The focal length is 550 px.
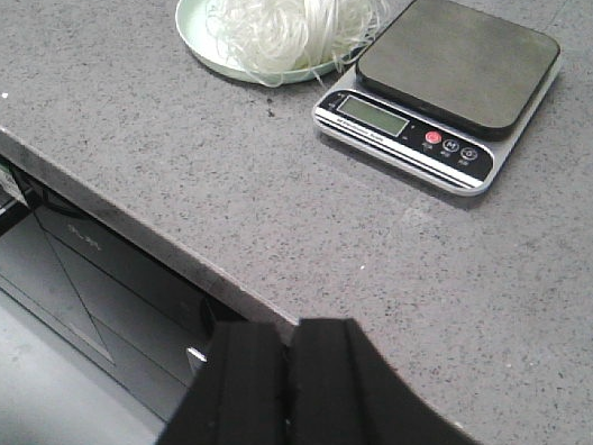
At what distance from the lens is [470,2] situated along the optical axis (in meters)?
0.584

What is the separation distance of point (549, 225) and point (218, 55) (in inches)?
12.20

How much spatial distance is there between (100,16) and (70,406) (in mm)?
917

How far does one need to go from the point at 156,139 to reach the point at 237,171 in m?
0.074

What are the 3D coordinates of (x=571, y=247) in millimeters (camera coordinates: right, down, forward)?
(191, 17, 398)

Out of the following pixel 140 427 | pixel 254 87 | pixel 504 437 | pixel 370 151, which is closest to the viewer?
pixel 504 437

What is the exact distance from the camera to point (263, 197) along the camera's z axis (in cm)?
41.3

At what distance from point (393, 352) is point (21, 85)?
383mm

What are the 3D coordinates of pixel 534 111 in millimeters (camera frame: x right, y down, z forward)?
(189, -88, 451)

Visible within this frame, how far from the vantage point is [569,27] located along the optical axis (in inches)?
22.18

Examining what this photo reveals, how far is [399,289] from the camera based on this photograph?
14.59 inches

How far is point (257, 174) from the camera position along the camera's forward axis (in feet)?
1.396

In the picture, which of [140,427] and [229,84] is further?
[140,427]

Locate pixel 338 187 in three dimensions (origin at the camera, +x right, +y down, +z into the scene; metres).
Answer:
(0.032, -0.027, 0.422)

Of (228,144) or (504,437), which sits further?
(228,144)

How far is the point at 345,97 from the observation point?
45.2cm

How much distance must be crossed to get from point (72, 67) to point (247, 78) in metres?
0.161

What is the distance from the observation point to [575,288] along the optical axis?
1.240ft

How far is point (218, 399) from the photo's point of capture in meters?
0.086

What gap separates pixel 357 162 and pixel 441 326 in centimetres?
14.7

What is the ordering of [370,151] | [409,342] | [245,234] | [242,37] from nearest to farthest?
[409,342]
[245,234]
[370,151]
[242,37]

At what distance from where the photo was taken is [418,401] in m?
0.086

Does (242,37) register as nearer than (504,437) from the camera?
No
